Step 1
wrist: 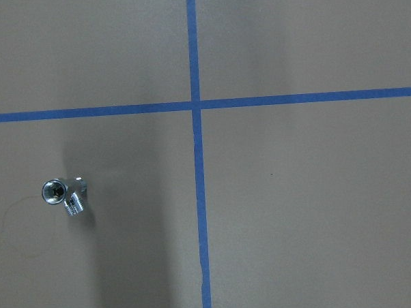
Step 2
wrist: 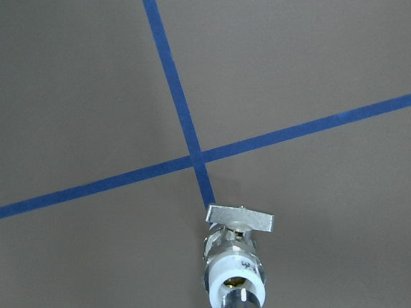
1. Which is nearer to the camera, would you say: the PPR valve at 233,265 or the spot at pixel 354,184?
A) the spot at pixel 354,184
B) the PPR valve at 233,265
B
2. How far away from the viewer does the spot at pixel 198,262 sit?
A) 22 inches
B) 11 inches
B
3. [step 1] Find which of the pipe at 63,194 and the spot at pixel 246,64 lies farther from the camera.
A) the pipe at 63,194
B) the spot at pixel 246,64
B
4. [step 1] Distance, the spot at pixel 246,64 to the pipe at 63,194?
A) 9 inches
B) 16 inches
A
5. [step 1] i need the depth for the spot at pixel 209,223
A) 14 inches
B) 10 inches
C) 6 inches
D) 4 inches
A
